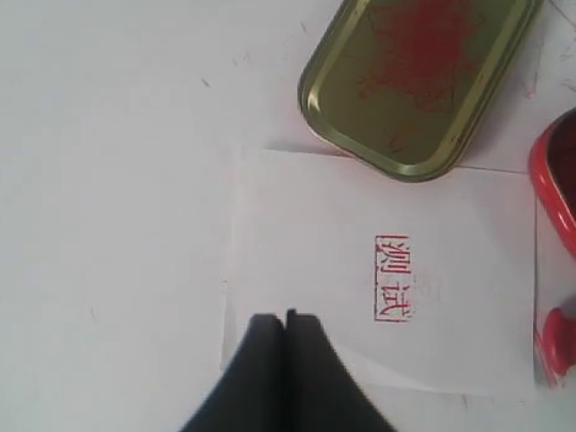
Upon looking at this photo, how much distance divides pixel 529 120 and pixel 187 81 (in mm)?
170

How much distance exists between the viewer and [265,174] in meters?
0.294

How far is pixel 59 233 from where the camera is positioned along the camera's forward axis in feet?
0.949

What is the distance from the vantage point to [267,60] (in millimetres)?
302

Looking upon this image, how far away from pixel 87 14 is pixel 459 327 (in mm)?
240

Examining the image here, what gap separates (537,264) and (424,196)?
6.0 centimetres

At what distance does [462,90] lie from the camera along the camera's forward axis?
0.980 feet

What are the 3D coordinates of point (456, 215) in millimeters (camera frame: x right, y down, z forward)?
(80, 0, 291)

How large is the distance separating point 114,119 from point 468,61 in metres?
0.178

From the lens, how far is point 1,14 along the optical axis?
12.09 inches

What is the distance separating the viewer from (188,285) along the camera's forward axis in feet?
0.937

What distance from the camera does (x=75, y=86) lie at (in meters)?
0.301

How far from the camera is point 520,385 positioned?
28.0 cm

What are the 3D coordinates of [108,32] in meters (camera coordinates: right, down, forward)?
(-0.091, -0.094, 0.305)

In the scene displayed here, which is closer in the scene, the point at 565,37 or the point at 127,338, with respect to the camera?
the point at 127,338

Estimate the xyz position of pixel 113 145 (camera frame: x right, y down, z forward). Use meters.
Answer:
(-0.086, -0.035, 0.296)

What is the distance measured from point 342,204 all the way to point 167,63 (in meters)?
0.113

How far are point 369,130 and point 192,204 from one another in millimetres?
93

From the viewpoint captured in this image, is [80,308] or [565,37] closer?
[80,308]

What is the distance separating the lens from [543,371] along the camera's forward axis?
0.282 meters

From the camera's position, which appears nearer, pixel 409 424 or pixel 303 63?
pixel 409 424
